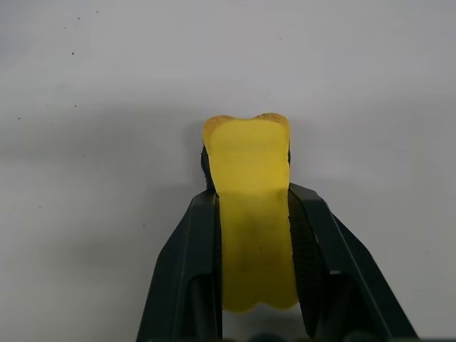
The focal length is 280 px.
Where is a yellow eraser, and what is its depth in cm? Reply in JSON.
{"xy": [256, 214], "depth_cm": 8.8}
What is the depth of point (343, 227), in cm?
7.1
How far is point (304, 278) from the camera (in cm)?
7.4
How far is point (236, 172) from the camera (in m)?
0.09
